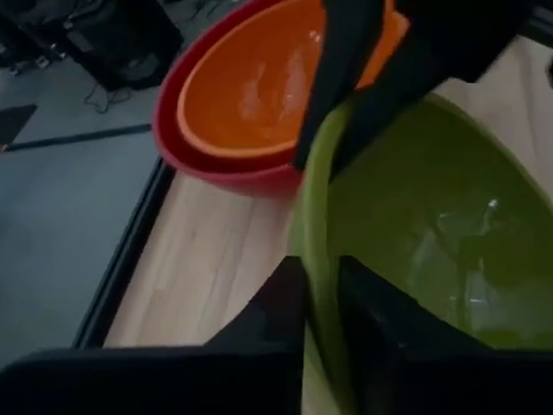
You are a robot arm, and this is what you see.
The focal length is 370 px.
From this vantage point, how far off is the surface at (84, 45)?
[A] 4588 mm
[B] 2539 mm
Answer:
[B] 2539 mm
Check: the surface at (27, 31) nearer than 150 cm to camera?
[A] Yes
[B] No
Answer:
[B] No
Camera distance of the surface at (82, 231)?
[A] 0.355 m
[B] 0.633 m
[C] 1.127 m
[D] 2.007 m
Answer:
[D] 2.007 m
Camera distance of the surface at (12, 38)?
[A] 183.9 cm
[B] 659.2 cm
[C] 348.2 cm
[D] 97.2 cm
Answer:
[C] 348.2 cm
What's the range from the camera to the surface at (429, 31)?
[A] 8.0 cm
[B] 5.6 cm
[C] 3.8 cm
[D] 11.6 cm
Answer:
[D] 11.6 cm
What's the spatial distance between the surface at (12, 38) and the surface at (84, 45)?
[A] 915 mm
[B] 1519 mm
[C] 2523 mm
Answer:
[B] 1519 mm
